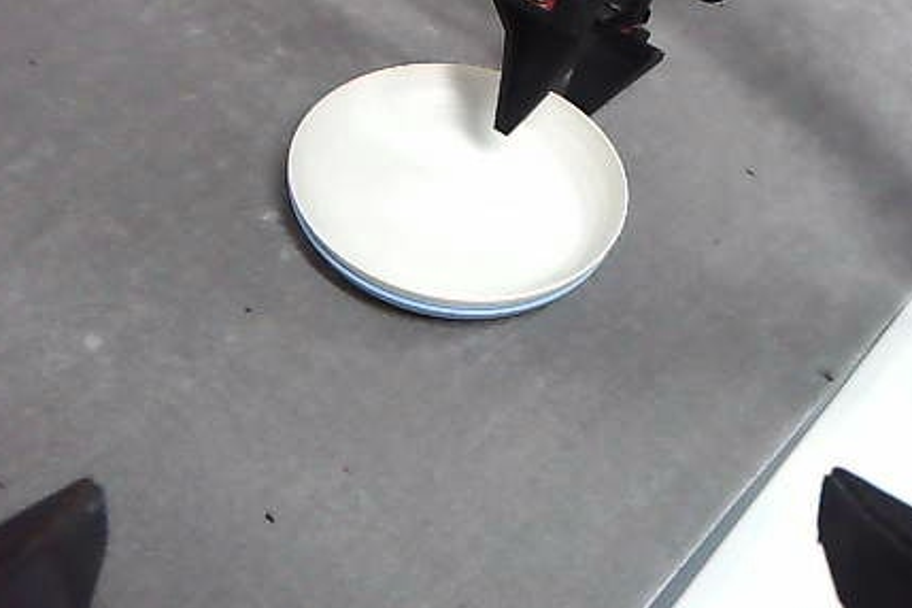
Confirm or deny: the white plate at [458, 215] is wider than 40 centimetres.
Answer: No.
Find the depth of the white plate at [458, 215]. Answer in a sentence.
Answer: Measured from the camera, the white plate at [458, 215] is 58.2 centimetres away.
